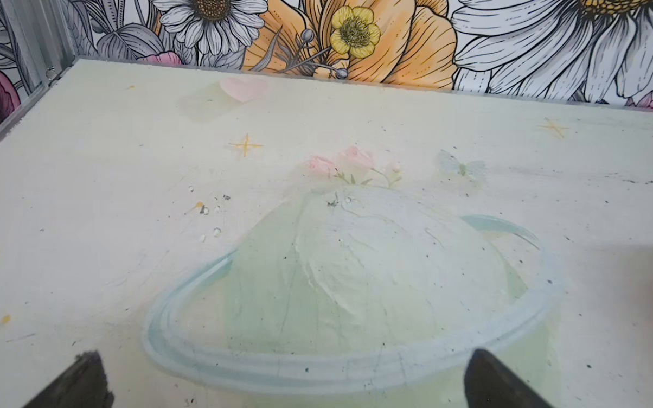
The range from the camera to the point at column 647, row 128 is 0.442 m.
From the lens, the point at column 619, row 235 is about 0.317 m away.
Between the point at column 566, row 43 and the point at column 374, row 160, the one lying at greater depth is the point at column 566, row 43.
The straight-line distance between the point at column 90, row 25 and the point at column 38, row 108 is 0.140 m.
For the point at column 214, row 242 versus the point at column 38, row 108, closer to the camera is the point at column 214, row 242.
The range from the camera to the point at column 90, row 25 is 0.393 m.
